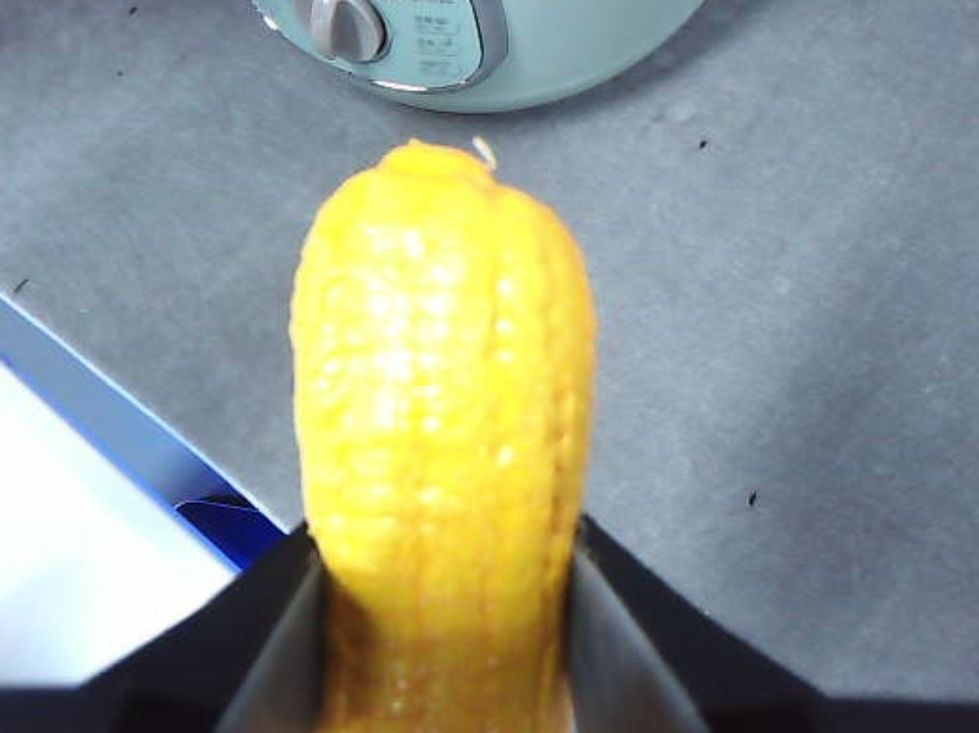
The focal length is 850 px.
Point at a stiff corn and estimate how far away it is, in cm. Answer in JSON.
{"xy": [443, 486], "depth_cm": 10.4}
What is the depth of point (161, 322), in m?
0.400
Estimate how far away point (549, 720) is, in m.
0.115
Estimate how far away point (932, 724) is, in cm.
5.7
